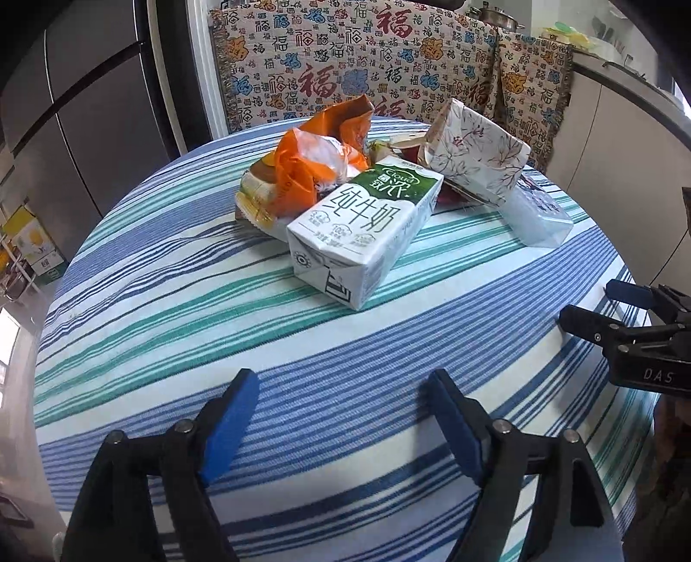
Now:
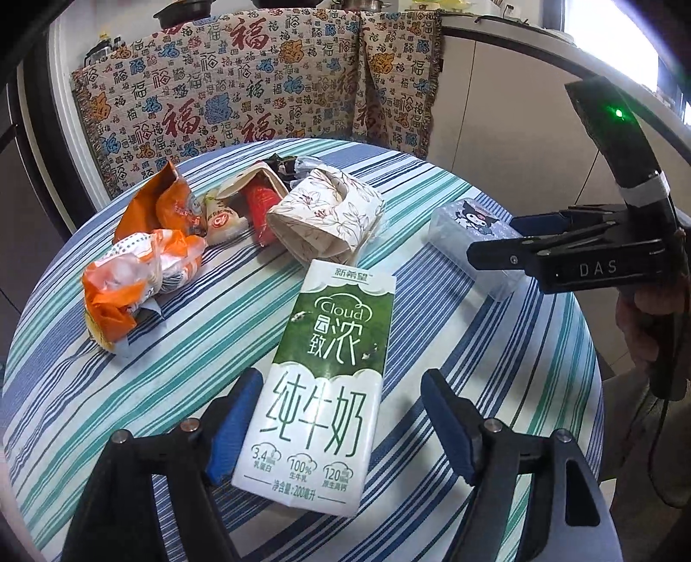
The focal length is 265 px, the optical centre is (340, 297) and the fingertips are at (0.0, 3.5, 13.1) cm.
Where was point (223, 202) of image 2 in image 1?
[400, 151]
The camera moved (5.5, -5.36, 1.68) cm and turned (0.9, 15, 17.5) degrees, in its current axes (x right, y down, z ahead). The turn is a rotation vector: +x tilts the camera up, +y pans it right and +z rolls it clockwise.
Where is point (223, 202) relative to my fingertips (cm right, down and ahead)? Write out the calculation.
Match in image 1: (400, 151)
Lens distortion: too large to triangulate
Estimated depth ≈ 21.7 cm
Right of the camera ≈ -10.9 cm
Down from the camera ≈ -8.8 cm
From the fingertips = (right, down, depth) - fingertips = (-10.9, -8.8, 21.7) - (0.0, 3.5, 13.1) = (-10.9, -12.3, 8.6) cm
Would the fingertips close on that exact spot? no
